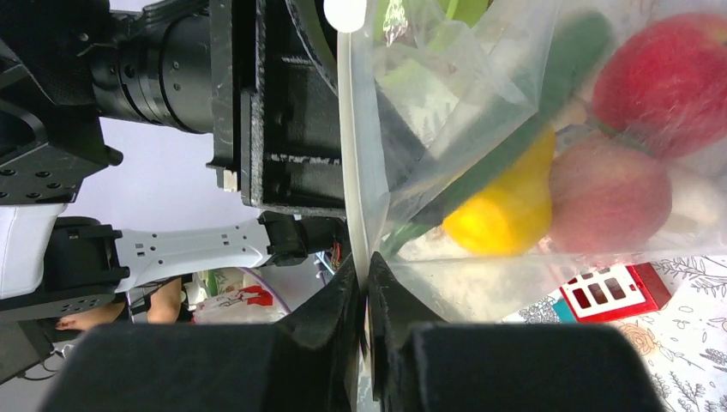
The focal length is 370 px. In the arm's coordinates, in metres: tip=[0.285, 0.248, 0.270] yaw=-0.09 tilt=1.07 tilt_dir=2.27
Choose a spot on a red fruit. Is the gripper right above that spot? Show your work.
Red fruit: pixel (609, 180)
Spot straight below the gripper: (576, 202)
Gap right in the picture ≈ 0.013 m
Gap up in the picture ≈ 0.015 m
Picture right, in the arm's axes = (cos(yaw), sin(yaw)) = (cos(-0.09), sin(-0.09)) = (0.996, -0.090)
Picture up, in the arm's axes = (-sin(yaw), cos(yaw)) = (0.090, 0.996)
Move = gap right * picture right + gap up * picture up = 0.013 * (0.996, -0.090) + 0.015 * (0.090, 0.996) = (0.014, 0.014) m
Target = tip + move = (0.285, 0.248) + (0.014, 0.014) = (0.299, 0.262) m
Length of the move = sqrt(0.014^2 + 0.014^2) = 0.01980 m
Lined up (within 0.02 m)? 0.01980 < 0.02, so yes
